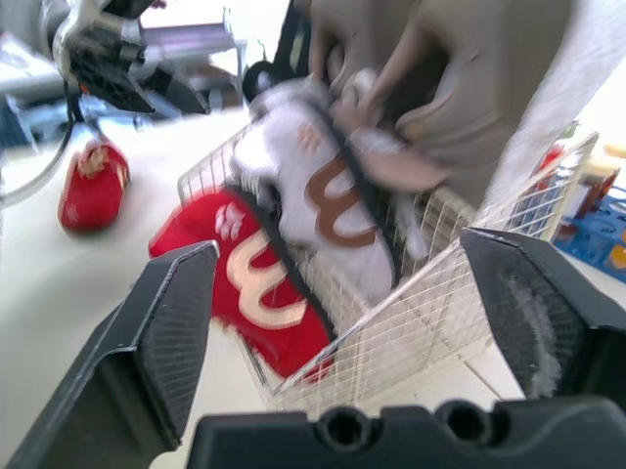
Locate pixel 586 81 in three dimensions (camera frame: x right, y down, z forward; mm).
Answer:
(132, -73, 181)

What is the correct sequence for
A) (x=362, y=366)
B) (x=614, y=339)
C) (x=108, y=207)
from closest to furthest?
(x=614, y=339) → (x=362, y=366) → (x=108, y=207)

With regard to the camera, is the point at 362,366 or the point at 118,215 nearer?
the point at 362,366

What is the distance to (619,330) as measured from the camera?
0.057 m

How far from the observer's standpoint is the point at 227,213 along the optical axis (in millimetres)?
215

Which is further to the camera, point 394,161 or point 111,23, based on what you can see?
point 111,23

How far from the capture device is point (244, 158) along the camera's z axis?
216 mm

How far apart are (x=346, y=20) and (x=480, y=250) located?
8.78 inches

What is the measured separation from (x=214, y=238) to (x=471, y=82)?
154 millimetres

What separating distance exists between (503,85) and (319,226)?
0.120 metres

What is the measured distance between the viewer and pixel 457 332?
12.71 inches

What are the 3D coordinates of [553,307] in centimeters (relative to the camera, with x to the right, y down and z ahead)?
(4.2, 1.3, 6.6)

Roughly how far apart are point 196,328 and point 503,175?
19.3 cm

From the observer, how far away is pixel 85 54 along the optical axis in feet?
1.018

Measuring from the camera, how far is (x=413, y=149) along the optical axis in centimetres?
23.3

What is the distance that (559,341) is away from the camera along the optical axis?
0.212 ft

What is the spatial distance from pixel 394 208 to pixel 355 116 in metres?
0.067

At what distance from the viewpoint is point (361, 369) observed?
0.291 m

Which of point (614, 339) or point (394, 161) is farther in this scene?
point (394, 161)

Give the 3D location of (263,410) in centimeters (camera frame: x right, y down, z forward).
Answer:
(-4.0, 14.6, 30.8)

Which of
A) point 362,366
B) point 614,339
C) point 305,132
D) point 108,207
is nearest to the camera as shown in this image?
point 614,339

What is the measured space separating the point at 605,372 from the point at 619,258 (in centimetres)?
47.5

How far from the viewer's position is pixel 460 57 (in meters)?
0.179
